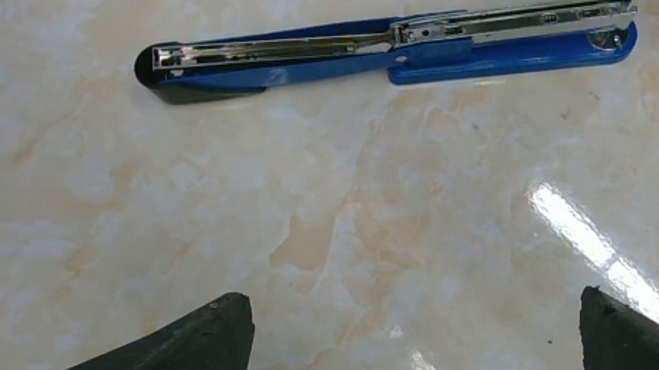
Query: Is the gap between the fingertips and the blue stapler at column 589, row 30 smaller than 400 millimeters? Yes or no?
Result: yes
